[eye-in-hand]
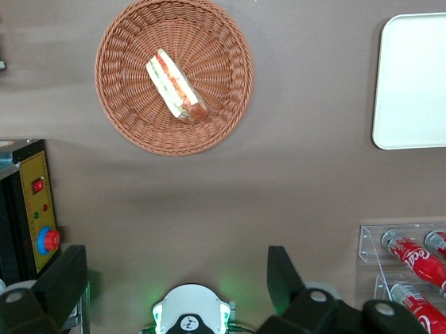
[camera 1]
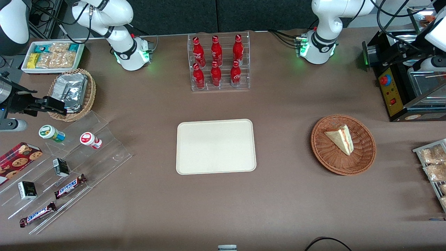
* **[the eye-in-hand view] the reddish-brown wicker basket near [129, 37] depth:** 583 millimeters
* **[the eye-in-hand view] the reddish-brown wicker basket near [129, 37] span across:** 292 millimeters
